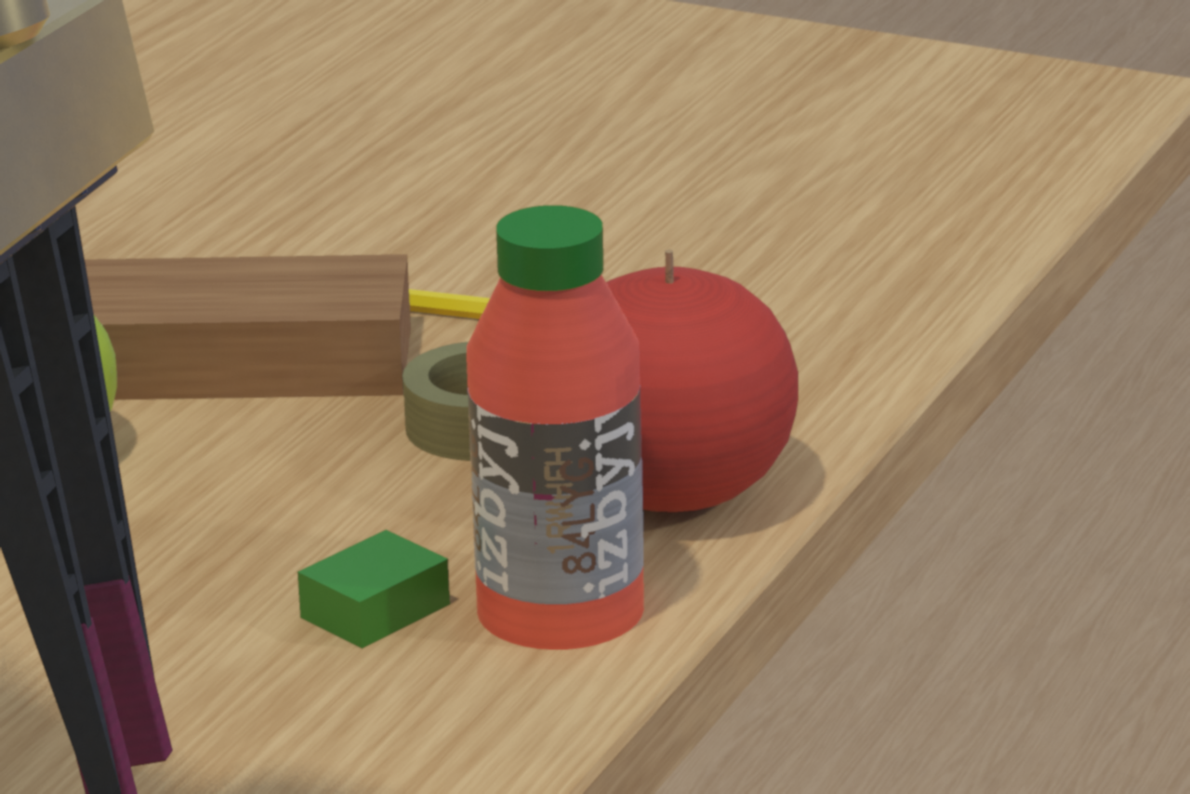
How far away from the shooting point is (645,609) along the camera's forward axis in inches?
44.91

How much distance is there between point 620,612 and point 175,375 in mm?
215

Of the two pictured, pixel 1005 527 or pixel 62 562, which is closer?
pixel 62 562

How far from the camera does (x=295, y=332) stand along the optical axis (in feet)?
4.137

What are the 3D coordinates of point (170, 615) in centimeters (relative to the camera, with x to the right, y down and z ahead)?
(-12.4, 6.4, 114.4)

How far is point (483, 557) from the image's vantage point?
112.1cm

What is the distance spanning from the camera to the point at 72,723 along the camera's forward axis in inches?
31.28

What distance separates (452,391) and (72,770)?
23.8 centimetres

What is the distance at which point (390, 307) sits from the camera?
1.267 meters

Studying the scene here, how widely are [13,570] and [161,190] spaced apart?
2.152ft

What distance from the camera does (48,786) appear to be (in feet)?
3.479

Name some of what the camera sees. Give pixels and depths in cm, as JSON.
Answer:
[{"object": "block", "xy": [255, 325], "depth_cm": 126.0}]

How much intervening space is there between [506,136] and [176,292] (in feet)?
0.729

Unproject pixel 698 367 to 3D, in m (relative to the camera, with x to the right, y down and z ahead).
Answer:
(0.031, -0.009, 1.152)

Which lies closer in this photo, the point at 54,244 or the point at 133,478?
the point at 54,244

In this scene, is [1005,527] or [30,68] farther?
[1005,527]

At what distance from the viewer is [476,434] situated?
1.105 metres

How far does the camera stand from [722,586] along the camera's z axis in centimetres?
115.2
